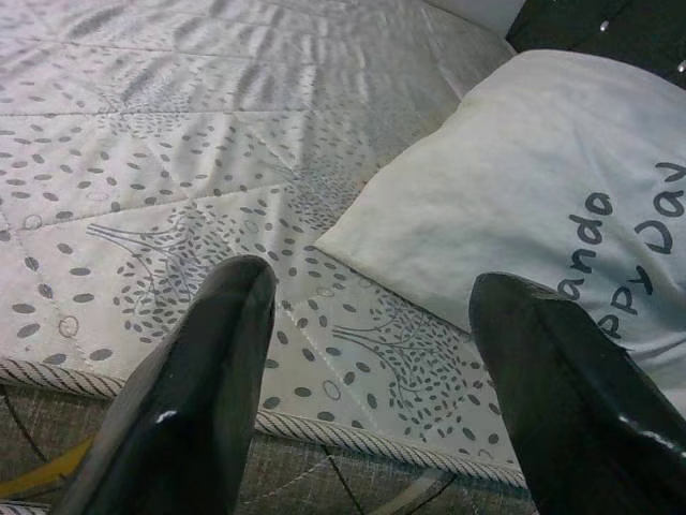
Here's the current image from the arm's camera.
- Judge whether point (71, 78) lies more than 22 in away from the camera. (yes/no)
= no
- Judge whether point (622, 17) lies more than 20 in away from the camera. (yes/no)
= yes
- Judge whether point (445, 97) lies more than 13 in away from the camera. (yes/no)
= yes
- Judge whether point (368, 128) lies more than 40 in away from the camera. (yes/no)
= no
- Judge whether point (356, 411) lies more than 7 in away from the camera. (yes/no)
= yes
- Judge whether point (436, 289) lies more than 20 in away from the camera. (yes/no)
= no
